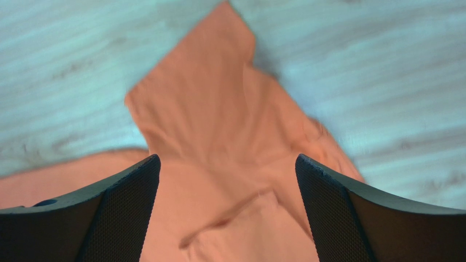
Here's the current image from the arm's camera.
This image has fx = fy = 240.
Q1. In this image, how far are the gripper's fingertips from the cloth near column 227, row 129? (Unit: centimetres) Round it. Use a full sentence.
A1. From the end effector fingertips to the cloth it is 12 centimetres.

